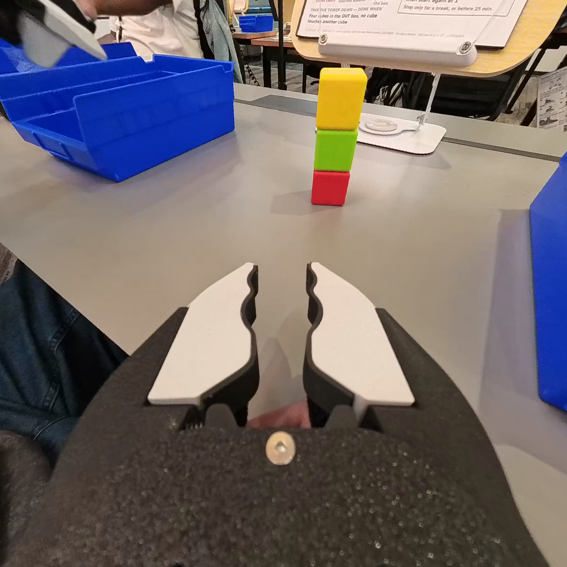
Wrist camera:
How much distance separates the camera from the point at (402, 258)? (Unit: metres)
0.24 metres.

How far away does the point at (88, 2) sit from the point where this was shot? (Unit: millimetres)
733 millimetres.

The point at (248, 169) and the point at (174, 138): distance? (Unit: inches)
5 inches.

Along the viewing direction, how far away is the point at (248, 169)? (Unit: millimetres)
371 millimetres.

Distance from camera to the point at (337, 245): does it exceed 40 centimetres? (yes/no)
No.

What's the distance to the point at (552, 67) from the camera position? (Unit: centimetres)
315 centimetres.

